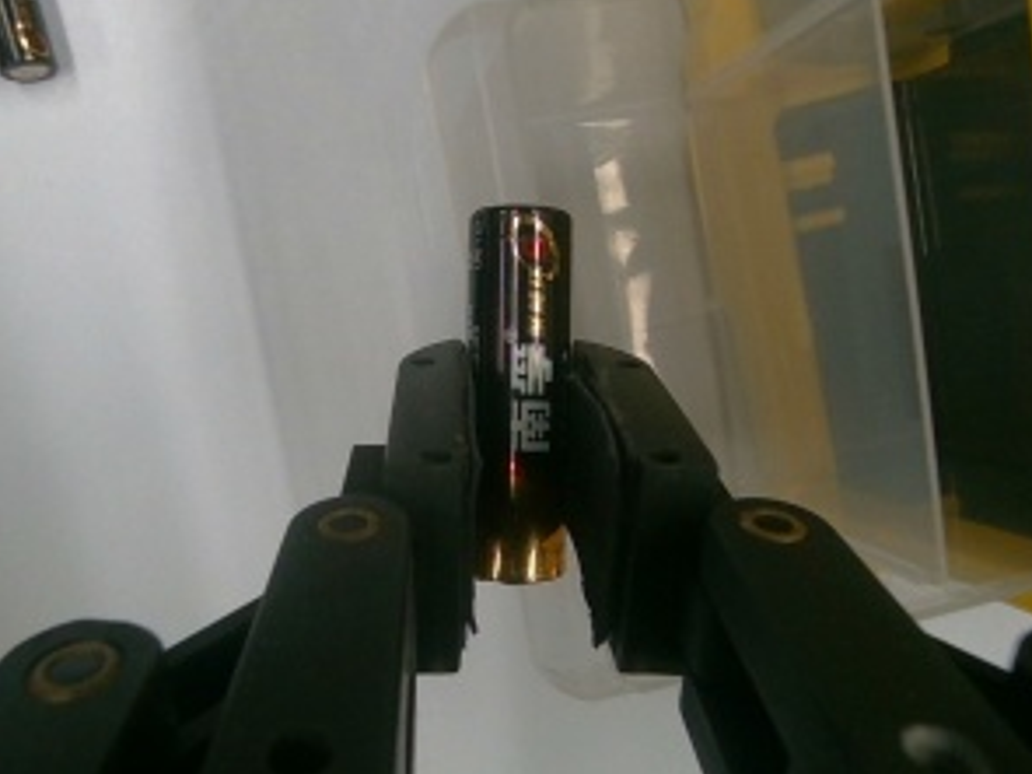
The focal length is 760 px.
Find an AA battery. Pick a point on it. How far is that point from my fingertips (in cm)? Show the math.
Where the fingertips would meet: pixel (517, 432), depth ≈ 11.2 cm
AA battery: pixel (516, 232), depth ≈ 8.8 cm
Ahead = object depth − fingertip depth = 8.8 − 11.2 = -2.4 cm
Right of the fingertips ≈ -0.2 cm
Down from the fingertips ≈ -2.5 cm
Distance = √(ahead² + right² + down²) = √((-2.4)² + (-0.2)² + (-2.5)²) = 3.5 cm
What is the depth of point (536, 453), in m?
0.094
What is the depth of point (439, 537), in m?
0.075
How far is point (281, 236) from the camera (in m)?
0.216
